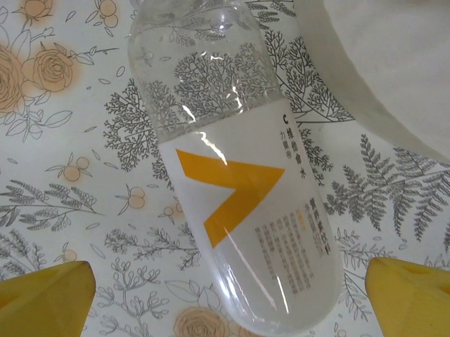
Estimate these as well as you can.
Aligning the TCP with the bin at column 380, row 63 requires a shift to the right.
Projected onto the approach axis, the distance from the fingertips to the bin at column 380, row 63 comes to 10 centimetres.
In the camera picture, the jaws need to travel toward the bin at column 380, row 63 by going up.
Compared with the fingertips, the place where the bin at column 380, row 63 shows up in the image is higher.
